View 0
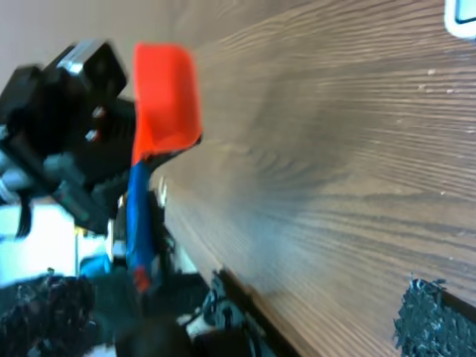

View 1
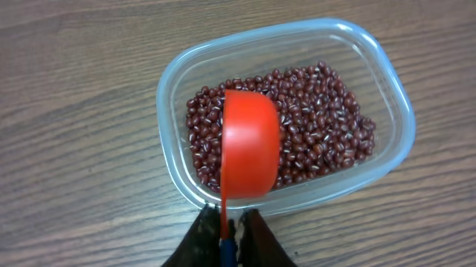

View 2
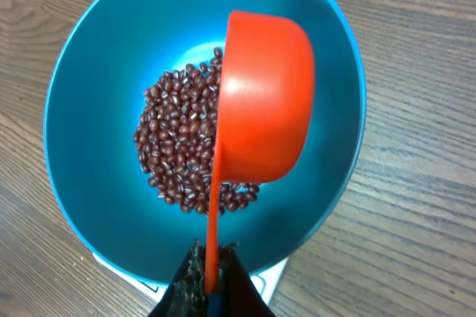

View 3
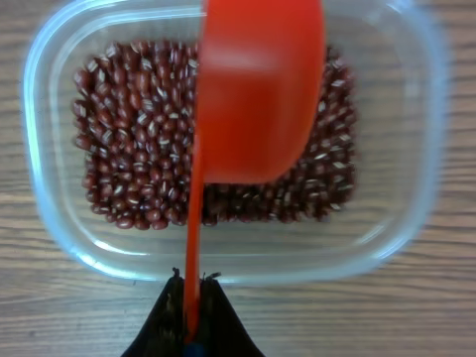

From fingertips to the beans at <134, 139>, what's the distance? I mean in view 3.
~8.5 cm
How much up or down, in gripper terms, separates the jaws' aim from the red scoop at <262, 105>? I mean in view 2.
up 4.8 cm
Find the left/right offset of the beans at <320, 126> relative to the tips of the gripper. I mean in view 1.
right 6.2 cm
